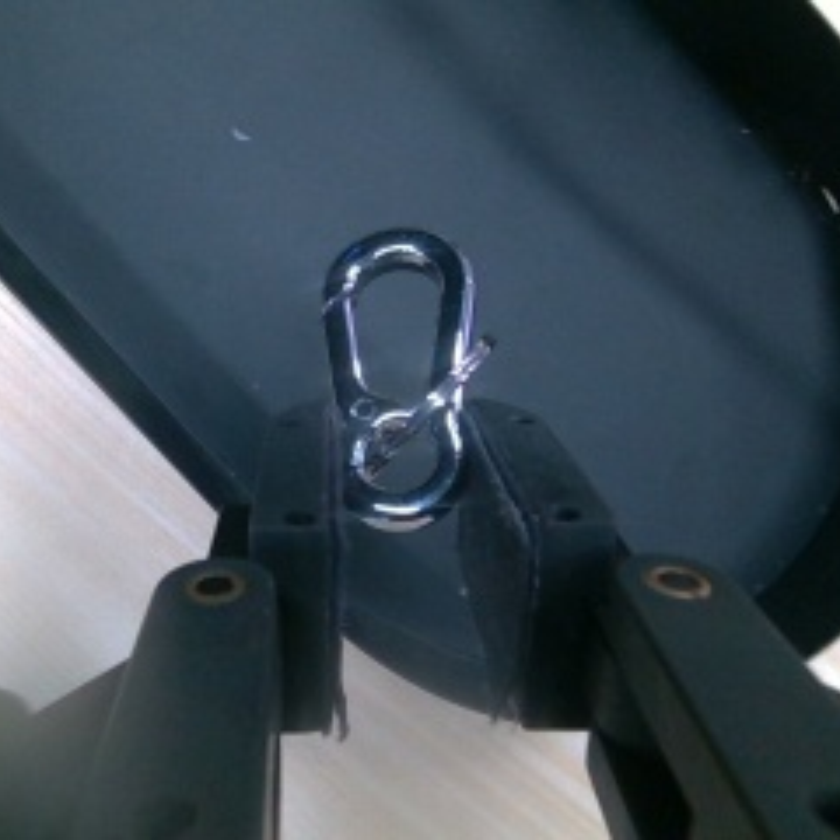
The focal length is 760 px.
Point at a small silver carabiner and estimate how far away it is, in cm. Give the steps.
Location: (379, 425)
Edge pixels: (396, 231), (429, 523)
Size in pixels = sqrt((429 - 396)**2 + (523 - 231)**2) = 294 px
Actual size ~ 4.2 cm
Distance = focal length * actual size / size in pixels = 760 * 4.2 / 294 = 10.9 cm
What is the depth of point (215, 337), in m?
0.179
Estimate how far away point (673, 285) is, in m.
0.179
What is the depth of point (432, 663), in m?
0.179
